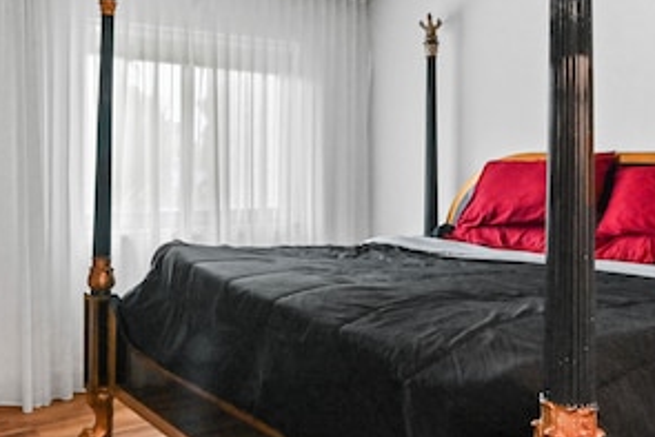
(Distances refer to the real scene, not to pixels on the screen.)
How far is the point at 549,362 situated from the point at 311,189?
350 cm

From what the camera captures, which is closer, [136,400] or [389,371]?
[389,371]

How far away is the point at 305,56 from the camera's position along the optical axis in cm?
466

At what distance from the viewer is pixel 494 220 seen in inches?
147

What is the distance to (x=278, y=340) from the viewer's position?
208cm

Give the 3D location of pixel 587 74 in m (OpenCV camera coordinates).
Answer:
(0.42, -0.24, 1.27)

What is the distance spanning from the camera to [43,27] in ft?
11.4

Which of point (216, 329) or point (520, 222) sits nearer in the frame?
point (216, 329)

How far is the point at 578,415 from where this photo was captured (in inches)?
50.9

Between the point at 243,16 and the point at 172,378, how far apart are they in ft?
8.22

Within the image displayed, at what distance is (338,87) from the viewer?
4.86m

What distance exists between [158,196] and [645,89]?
2.54 meters

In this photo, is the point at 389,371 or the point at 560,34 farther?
the point at 389,371

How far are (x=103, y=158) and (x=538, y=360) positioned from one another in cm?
206

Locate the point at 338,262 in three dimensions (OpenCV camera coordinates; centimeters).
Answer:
(3, 18, 291)

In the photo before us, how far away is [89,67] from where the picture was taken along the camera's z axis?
3687 millimetres

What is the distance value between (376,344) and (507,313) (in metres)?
0.41

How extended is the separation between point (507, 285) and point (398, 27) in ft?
9.14

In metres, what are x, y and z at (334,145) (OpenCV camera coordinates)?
(0.03, -0.49, 4.86)

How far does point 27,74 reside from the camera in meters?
3.43

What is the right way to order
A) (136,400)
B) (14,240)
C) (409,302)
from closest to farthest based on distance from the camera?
(409,302) < (136,400) < (14,240)

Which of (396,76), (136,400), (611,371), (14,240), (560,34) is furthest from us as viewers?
(396,76)

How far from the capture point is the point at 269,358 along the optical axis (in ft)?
6.87
